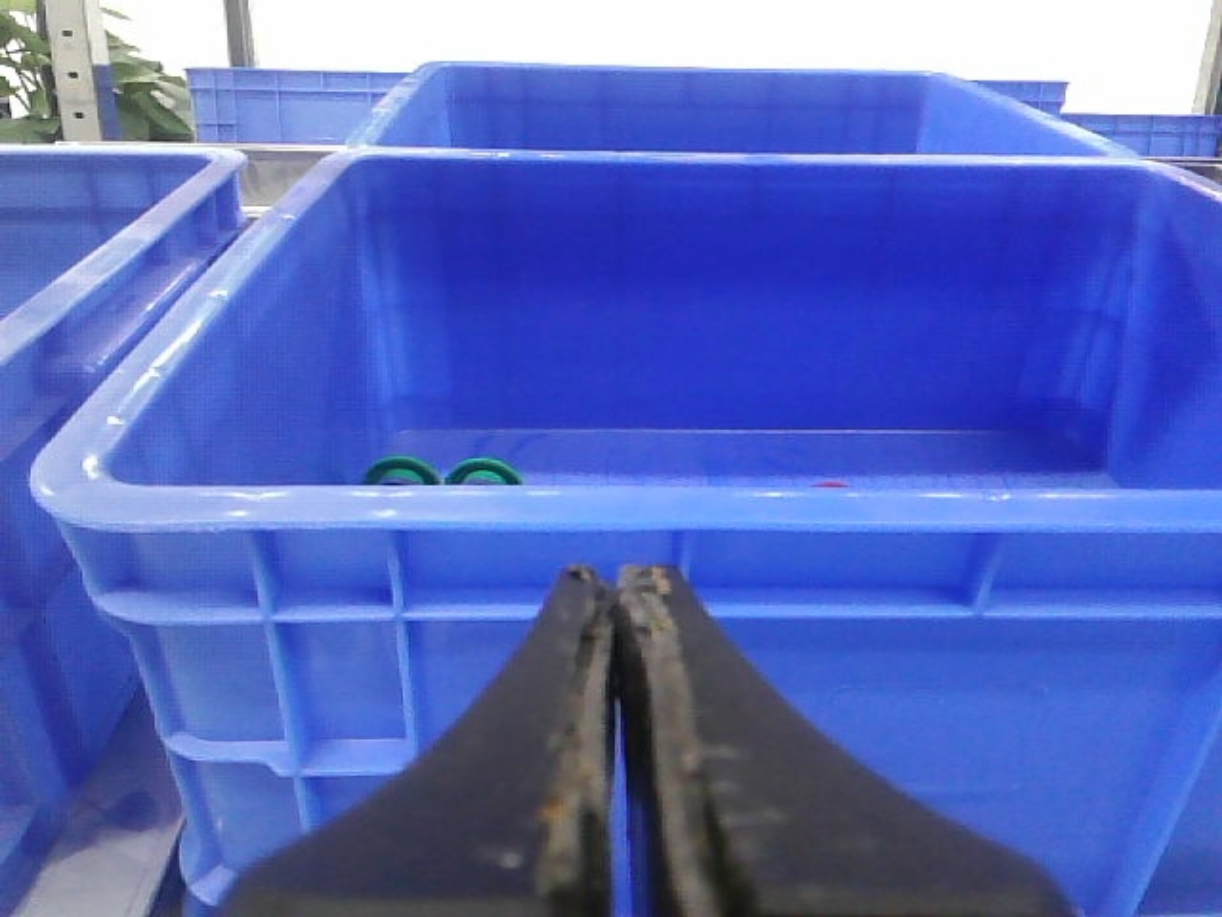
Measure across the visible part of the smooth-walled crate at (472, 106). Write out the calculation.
Real size ≈ 44.3 cm
Opposite edges: (379, 104), (1053, 116)
Size in pixels = sqrt((1053 - 379)^2 + (116 - 104)^2) = 674 px
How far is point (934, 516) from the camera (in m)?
0.201
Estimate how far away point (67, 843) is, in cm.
29.0
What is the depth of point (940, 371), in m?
0.533
